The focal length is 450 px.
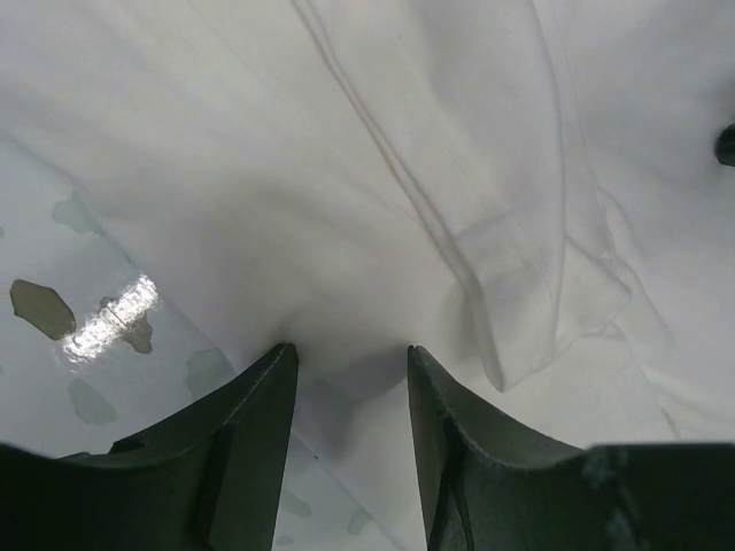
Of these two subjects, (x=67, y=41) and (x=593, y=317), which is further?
(x=593, y=317)

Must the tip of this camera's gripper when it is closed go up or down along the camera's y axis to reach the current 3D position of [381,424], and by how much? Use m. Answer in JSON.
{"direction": "down", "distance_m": 0.030}

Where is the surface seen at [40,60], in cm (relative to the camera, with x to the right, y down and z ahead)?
(-9.1, -6.0, 12.1)

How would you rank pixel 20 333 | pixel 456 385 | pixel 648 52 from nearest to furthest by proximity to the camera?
pixel 456 385 < pixel 20 333 < pixel 648 52

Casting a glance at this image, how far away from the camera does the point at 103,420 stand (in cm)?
14.1

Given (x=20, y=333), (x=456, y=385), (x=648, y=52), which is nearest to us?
(x=456, y=385)

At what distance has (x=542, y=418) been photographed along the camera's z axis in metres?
0.18

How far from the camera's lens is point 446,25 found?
0.14m

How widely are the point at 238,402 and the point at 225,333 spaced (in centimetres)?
5.7

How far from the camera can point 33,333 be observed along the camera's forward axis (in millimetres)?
132

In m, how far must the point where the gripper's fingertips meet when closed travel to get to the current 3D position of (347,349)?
0.007

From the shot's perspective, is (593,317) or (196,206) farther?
(593,317)

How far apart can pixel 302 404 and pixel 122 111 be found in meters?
0.11

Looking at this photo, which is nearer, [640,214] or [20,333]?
[20,333]

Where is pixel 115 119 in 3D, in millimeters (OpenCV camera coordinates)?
(-75, -46, 127)

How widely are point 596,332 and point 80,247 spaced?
0.19m

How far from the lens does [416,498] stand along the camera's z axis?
0.578 feet

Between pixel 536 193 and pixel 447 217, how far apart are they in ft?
0.11

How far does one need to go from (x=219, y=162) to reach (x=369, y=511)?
13.7 centimetres

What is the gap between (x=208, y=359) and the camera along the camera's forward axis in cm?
14.6

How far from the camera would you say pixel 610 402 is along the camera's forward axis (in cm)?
19.4

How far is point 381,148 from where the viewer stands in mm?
146

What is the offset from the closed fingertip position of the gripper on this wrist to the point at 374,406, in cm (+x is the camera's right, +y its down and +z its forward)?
(0.8, 2.2, 1.6)

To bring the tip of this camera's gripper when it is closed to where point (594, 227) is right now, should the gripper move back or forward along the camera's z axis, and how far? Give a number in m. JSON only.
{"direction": "forward", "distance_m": 0.024}

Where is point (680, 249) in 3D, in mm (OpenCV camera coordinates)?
(131, -13, 190)

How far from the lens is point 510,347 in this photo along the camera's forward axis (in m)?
0.16

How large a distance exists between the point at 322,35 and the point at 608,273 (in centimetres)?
13.4
